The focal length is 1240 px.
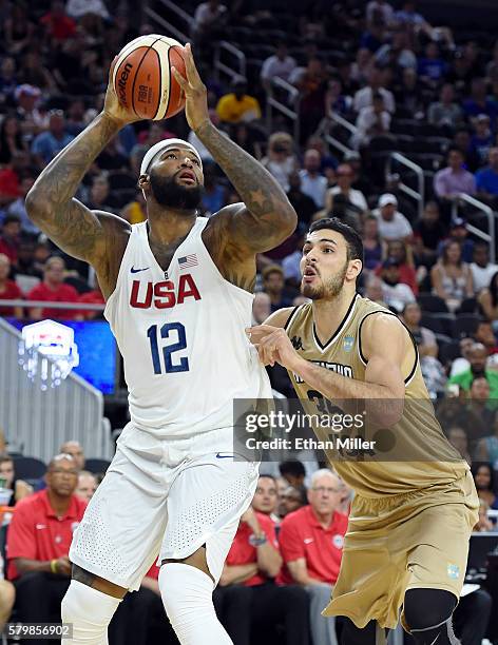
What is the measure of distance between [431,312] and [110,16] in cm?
771

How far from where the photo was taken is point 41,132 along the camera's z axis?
48.9 ft

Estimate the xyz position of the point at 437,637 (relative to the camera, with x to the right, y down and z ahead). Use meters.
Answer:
(0.78, 1.30, 5.13)

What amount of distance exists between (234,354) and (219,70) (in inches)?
566

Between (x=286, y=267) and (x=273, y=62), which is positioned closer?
(x=286, y=267)

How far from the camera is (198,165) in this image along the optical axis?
516 cm

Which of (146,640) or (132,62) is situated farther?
(146,640)

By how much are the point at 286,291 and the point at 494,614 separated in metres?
4.71

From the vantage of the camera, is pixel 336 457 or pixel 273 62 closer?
pixel 336 457

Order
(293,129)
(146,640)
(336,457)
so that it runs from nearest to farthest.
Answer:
(336,457)
(146,640)
(293,129)

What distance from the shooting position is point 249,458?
5.02 meters

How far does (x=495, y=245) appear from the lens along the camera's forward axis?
17.0m

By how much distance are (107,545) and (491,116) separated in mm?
16120

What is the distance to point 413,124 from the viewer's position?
1838cm

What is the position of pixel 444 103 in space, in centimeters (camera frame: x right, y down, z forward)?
(306, -343, 1938)

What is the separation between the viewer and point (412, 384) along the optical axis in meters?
5.46

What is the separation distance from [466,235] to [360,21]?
6255mm

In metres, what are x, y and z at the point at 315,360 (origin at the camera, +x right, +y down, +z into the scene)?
(0.30, 0.17, 5.49)

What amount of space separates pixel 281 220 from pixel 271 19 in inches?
626

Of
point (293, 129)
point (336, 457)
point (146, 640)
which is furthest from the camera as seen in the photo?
point (293, 129)

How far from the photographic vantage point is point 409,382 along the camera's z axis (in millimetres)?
5461

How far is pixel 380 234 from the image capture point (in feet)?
48.3

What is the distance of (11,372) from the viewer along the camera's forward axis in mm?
10531
